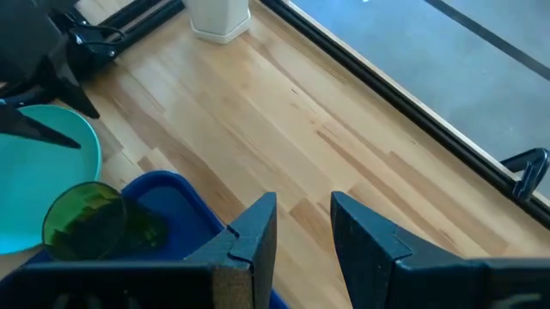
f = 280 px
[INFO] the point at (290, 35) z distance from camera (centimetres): 58.0
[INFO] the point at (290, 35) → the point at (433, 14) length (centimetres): 155.3
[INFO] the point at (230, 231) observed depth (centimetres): 7.2
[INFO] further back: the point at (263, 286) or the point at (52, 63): point at (52, 63)
